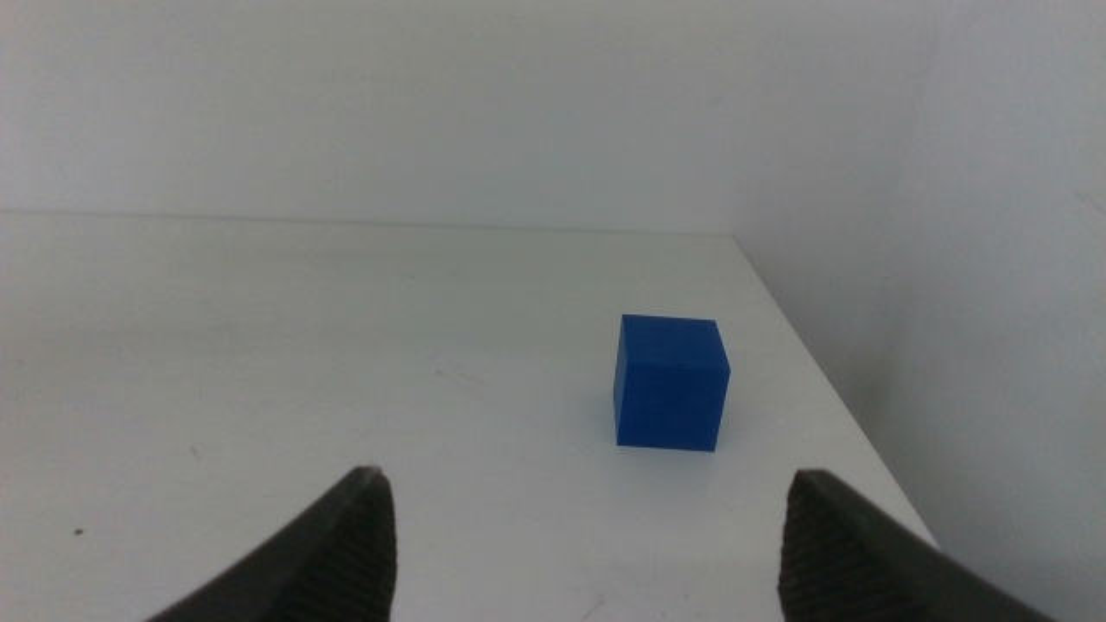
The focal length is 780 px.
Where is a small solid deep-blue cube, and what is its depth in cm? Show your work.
Position in the image: (667, 380)
Endpoints: (667, 447), (676, 318)
Span in the image = √((676 - 667)² + (447 - 318)²) = 129 px
Actual span ≈ 6.7 cm
Distance = focal length × actual span / span in the image = 780 × 6.7 / 129 = 40.5 cm
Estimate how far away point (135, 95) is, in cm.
58.4
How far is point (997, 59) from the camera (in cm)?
52.5
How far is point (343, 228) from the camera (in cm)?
62.6
